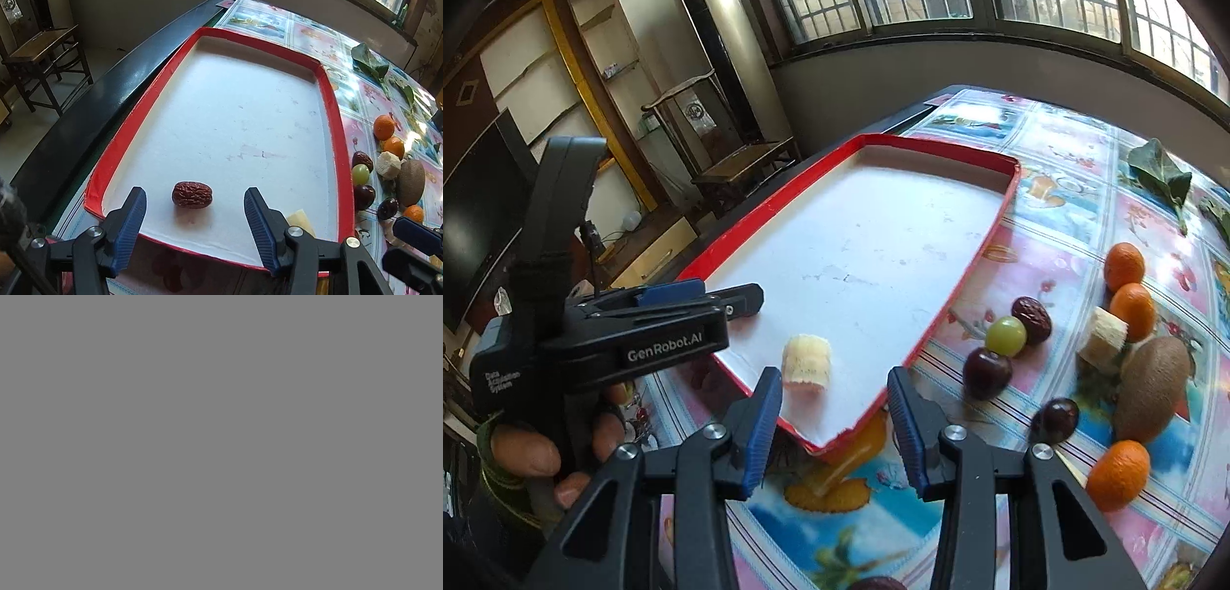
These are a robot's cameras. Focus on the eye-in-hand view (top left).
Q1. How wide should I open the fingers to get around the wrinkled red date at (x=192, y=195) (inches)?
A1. 0.8 inches

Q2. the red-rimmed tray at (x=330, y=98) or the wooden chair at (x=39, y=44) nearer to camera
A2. The red-rimmed tray

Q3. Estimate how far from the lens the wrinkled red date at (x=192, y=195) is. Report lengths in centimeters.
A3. 13.9 centimeters

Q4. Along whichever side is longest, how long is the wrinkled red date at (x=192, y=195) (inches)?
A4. 1.1 inches

